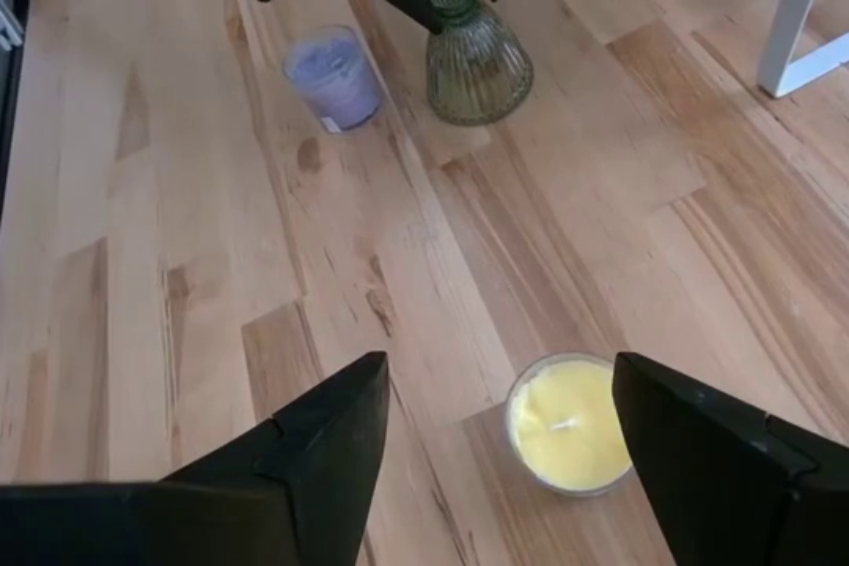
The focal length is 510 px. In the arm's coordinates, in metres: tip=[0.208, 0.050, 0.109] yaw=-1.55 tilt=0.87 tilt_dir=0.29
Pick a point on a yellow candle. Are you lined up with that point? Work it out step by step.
Yellow candle: pixel (563, 423)
Going straight down, the gripper lands at: (567, 442)
Error right in the image ≈ 0.000 m
Error up in the image ≈ 0.007 m
Image right, in the arm's axes = (cos(yaw), sin(yaw)) = (cos(-1.55), sin(-1.55)) = (0.021, -1.000)
Image up, in the arm's axes = (-sin(yaw), cos(yaw)) = (1.000, 0.021)
Move = error right · image right + error up · image up = 0.000 · (0.021, -1.000) + 0.007 · (1.000, 0.021) = (0.007, 0.000) m
Target = tip + move = (0.208, 0.050) + (0.007, 0.000) = (0.215, 0.050) m
Length of the move = √(0.007² + 0.000²) = 0.007 m
Lined up (within 0.02 m)? 0.007 < 0.02, so yes
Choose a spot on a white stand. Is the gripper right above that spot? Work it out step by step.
White stand: pixel (786, 73)
Going straight down, the gripper lands at: (567, 442)
Error right in the image ≈ 0.128 m
Error up in the image ≈ 0.189 m
Image right, in the arm's axes = (cos(yaw), sin(yaw)) = (cos(-1.55), sin(-1.55)) = (0.021, -1.000)
Image up, in the arm's axes = (-sin(yaw), cos(yaw)) = (1.000, 0.021)
Move = error right · image right + error up · image up = 0.128 · (0.021, -1.000) + 0.189 · (1.000, 0.021) = (0.192, -0.124) m
Target = tip + move = (0.208, 0.050) + (0.192, -0.124) = (0.400, -0.074) m
Length of the move = √(0.192² + (-0.124)²) = 0.229 m
Lined up (within 0.02 m)? 0.229 ≥ 0.02, so no
